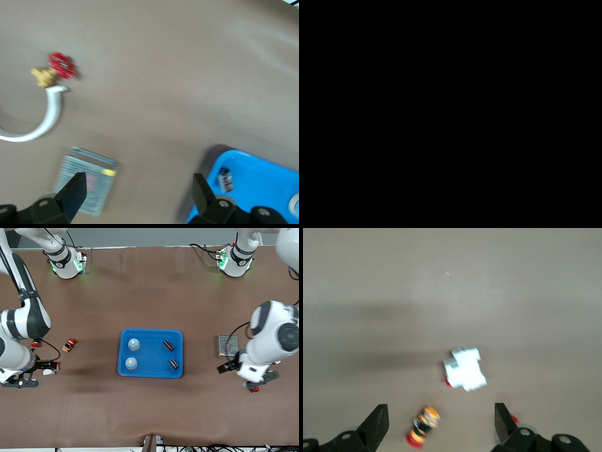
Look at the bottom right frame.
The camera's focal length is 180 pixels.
1. How far is it from the fingertips to the orange-red button at 423,426?
Options: 23cm | 32cm
23cm
